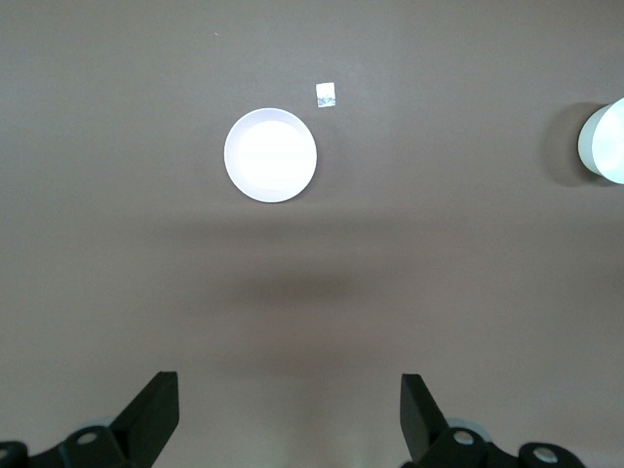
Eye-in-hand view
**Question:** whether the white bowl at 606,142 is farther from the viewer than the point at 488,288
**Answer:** no

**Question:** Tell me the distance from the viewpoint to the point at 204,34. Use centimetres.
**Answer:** roughly 49.1 centimetres

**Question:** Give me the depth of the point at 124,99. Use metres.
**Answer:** roughly 0.508 metres

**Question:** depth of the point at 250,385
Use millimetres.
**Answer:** roughly 623 millimetres

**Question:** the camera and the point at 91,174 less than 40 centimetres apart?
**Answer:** no

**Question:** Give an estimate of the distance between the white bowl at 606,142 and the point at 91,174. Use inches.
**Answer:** roughly 28.0 inches

